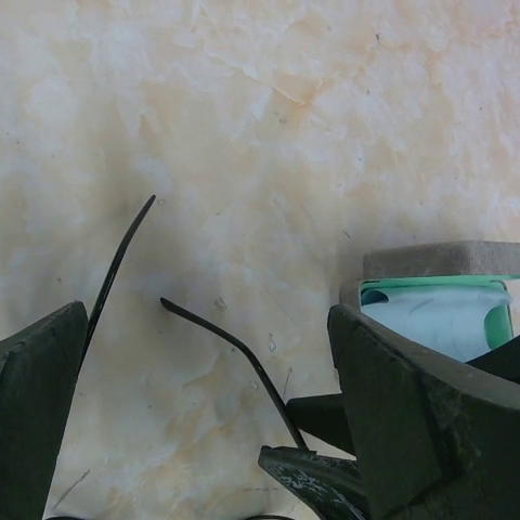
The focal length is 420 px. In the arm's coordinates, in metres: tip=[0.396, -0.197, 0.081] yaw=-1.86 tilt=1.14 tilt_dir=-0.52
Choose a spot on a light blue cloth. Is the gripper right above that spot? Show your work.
Light blue cloth: pixel (439, 316)
Where the gripper would land: (150, 325)
Offset right in the image ≈ 0.209 m
Offset up in the image ≈ 0.012 m
Image right, in the arm's axes = (cos(yaw), sin(yaw)) = (cos(-1.86), sin(-1.86)) = (-0.285, -0.958)
Image up, in the arm's axes = (-sin(yaw), cos(yaw)) = (0.958, -0.285)
Move = offset right × image right + offset up × image up = 0.209 × (-0.285, -0.958) + 0.012 × (0.958, -0.285) = (-0.048, -0.204) m
New position = tip + move = (0.396, -0.197) + (-0.048, -0.204) = (0.348, -0.401) m
Distance to move = √((-0.048)² + (-0.204)²) = 0.210 m
Lined up (within 0.02 m)? 0.210 ≥ 0.02, so no
